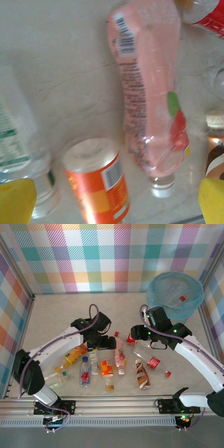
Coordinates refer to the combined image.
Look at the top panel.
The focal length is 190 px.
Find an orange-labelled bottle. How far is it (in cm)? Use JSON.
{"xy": [99, 185], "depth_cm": 17.5}
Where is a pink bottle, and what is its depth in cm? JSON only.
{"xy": [152, 92], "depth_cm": 16.4}
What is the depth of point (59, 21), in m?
0.185
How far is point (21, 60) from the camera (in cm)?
18.5
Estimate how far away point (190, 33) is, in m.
0.225
